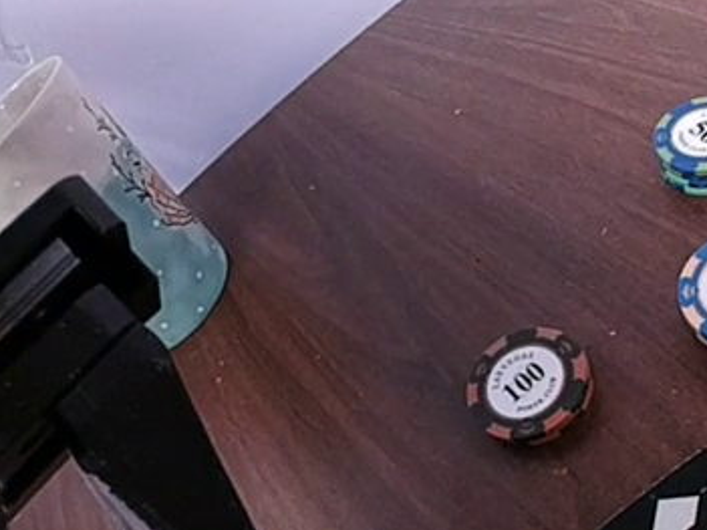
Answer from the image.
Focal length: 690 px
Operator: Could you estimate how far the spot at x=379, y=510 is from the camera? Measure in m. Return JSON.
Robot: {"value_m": 0.219}
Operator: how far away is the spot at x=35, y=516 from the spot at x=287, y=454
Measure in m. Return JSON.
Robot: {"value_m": 0.169}
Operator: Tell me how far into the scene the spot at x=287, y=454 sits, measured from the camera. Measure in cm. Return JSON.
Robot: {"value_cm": 25.6}
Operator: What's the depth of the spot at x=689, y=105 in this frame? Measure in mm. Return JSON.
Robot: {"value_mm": 234}
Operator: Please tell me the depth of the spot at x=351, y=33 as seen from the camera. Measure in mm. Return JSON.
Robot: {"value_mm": 507}
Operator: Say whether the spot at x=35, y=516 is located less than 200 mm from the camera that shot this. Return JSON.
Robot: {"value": false}
